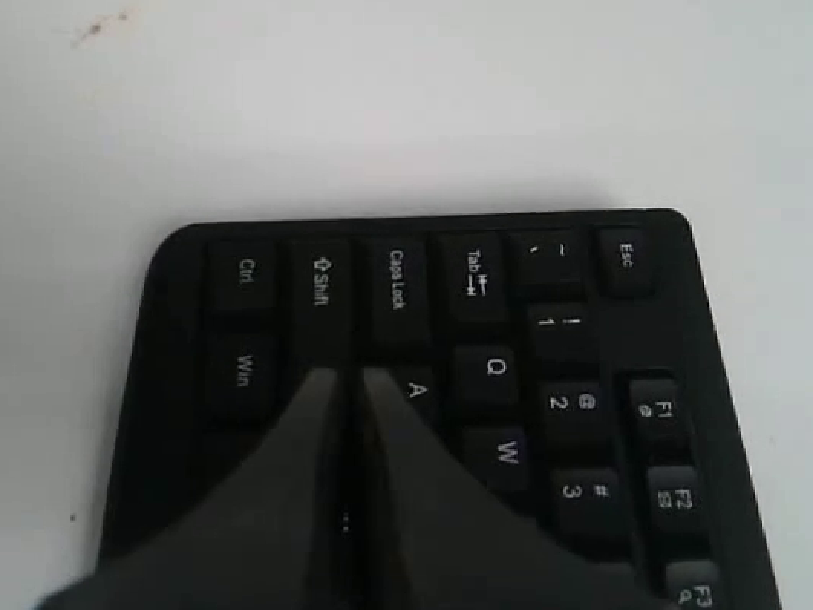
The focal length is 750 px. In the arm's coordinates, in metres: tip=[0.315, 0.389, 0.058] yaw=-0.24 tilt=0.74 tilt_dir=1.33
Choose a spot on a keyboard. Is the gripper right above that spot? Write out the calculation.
Keyboard: pixel (548, 342)
Spot straight below the gripper: (337, 497)
Gap right in the image: about 0.049 m
Gap up in the image: about 0.034 m
Image right, in the arm's axes = (cos(yaw), sin(yaw)) = (cos(-0.24), sin(-0.24)) = (0.971, -0.238)
Image up, in the arm's axes = (-sin(yaw), cos(yaw)) = (0.238, 0.971)
Move = gap right * image right + gap up * image up = 0.049 * (0.971, -0.238) + 0.034 * (0.238, 0.971) = (0.056, 0.021) m
Target = tip + move = (0.315, 0.389) + (0.056, 0.021) = (0.371, 0.410) m
Distance to move = sqrt(0.056^2 + 0.021^2) = 0.060 m
Lined up (within 0.02 m)? 0.060 >= 0.02, so no
